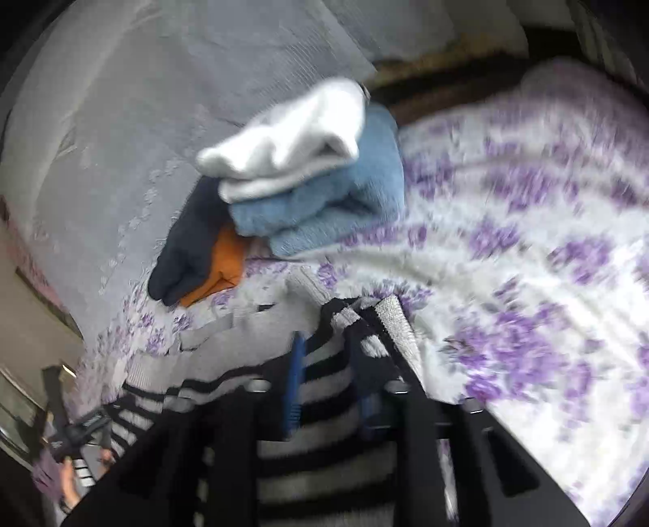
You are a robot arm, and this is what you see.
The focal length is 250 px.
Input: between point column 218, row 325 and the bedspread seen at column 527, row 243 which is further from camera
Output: point column 218, row 325
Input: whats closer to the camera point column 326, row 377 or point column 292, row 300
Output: point column 326, row 377
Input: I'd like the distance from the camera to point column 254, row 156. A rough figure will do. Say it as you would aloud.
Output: twenty-one centimetres
